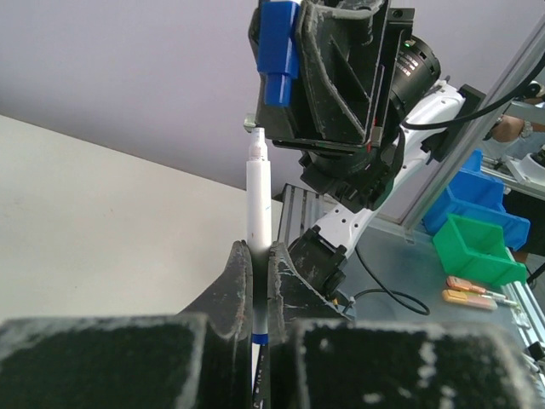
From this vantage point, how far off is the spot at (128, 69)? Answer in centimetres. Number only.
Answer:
72.6
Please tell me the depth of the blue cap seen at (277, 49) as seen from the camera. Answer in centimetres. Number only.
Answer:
12.4
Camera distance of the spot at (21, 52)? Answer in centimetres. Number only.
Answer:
72.6
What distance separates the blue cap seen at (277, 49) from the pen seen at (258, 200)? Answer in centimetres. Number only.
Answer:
5.3
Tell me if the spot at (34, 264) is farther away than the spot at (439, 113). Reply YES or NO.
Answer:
YES
